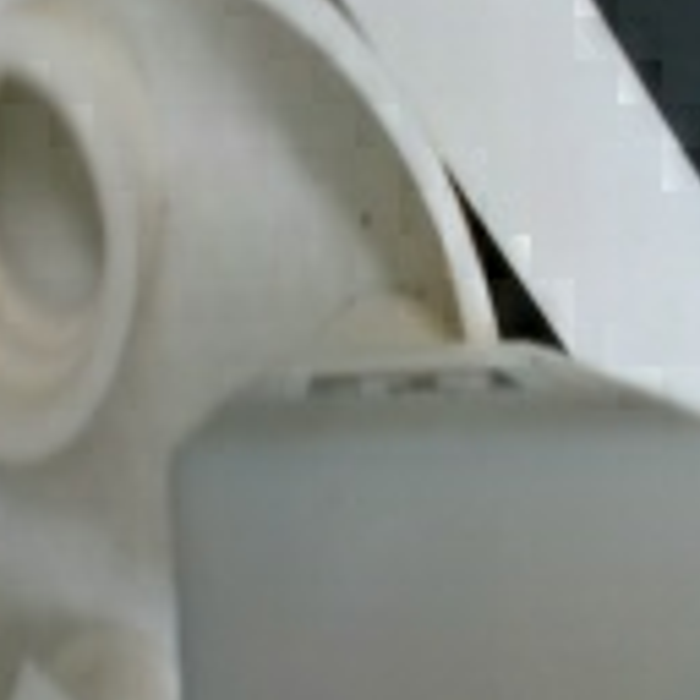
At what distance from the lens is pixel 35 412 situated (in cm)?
12.4

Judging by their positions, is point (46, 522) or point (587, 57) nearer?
point (587, 57)

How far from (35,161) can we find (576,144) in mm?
80

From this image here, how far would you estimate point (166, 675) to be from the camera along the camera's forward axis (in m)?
0.145

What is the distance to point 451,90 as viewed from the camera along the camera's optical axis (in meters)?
0.110

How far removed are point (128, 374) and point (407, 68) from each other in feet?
0.184

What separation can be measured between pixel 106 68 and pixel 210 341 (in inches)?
1.12

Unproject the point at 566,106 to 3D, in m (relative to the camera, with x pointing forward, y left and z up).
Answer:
(0.111, -0.028, 0.018)

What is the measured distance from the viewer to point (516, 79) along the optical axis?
0.110m

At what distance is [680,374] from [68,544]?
0.317ft

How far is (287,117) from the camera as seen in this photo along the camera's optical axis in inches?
5.16

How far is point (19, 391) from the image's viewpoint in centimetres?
12.8

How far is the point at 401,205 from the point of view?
0.127 metres

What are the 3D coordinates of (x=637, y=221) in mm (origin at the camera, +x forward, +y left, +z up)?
(113, -38, 10)

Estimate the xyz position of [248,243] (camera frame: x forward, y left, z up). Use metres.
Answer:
(0.135, 0.016, 0.009)

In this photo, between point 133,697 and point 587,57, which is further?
point 133,697

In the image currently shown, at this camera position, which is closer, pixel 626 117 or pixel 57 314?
pixel 626 117

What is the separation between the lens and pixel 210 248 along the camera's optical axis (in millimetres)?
135

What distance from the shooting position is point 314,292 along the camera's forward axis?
0.448 ft

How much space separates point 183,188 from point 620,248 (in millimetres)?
65
